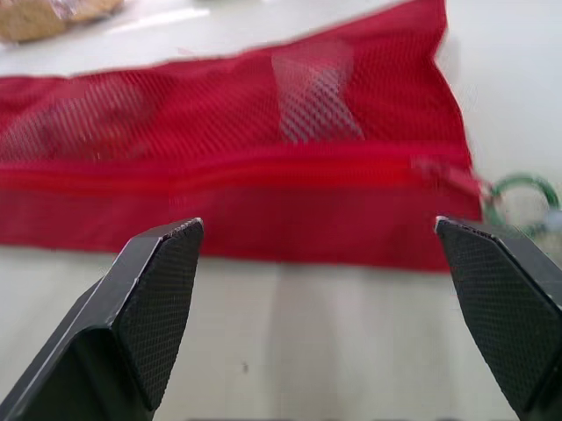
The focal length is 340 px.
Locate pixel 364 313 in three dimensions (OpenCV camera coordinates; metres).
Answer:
(0.028, 0.035, 0.115)

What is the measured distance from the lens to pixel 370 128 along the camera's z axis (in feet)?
0.471

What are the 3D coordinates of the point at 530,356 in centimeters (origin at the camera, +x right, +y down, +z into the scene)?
(4.6, 2.7, 6.2)

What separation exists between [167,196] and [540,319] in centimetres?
13.2

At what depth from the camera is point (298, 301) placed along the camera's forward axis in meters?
0.123

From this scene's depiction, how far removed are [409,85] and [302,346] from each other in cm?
12.7

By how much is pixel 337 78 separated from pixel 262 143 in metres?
0.047

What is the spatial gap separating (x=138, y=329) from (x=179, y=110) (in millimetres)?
149

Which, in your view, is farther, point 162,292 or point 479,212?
point 479,212

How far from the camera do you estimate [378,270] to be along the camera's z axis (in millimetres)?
111

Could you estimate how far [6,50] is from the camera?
48.6 cm

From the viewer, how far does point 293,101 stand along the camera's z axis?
15.7 centimetres

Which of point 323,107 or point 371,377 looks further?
point 323,107

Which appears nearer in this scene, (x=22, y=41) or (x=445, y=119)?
(x=445, y=119)

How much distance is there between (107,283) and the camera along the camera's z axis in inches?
2.50

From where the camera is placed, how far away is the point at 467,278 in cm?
8.2

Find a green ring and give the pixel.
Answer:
(519, 199)

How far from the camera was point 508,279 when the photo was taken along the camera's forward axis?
0.222 feet
